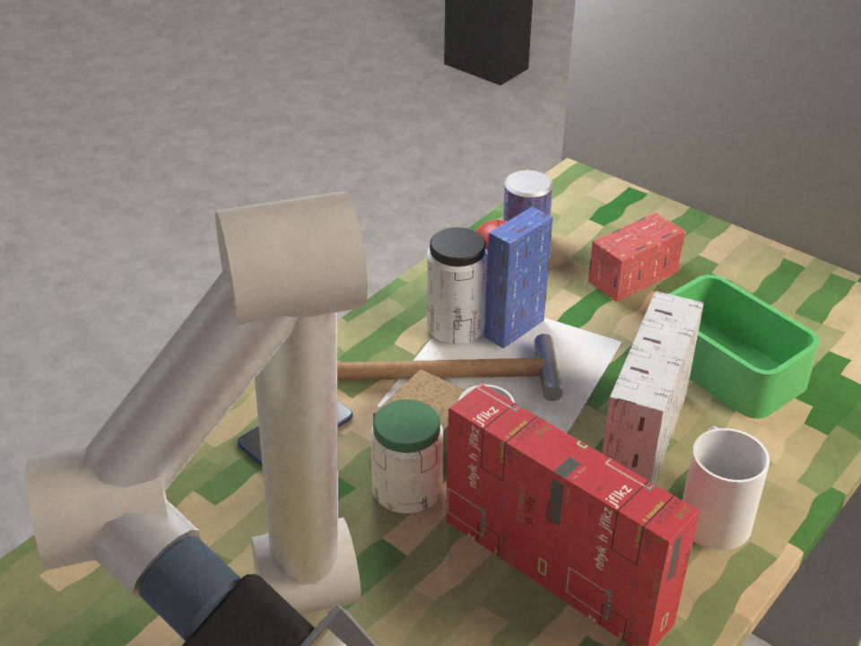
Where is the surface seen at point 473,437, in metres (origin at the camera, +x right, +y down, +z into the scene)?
(0.048, 0.125, 1.291)

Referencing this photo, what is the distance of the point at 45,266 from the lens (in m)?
3.323

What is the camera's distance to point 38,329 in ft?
10.192

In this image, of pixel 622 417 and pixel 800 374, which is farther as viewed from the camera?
pixel 800 374

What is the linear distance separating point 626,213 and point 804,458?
577 millimetres

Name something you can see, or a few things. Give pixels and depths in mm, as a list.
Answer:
- box (636, 257): 1718 mm
- jar (456, 285): 1599 mm

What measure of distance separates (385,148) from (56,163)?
104.8cm

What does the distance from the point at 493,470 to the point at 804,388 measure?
1.751 feet

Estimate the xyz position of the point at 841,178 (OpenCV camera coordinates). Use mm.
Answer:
(607, -213, 1745)

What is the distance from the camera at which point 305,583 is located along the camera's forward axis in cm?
110.6

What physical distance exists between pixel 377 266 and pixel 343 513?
1.950 m

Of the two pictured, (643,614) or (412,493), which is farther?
(412,493)

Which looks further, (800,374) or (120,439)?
(800,374)

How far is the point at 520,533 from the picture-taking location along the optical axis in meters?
1.318

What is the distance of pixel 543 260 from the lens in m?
1.635

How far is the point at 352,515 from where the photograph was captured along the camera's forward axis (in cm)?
142.1

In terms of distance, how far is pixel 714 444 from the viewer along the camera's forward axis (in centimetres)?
138.9

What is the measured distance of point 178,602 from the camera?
815 mm
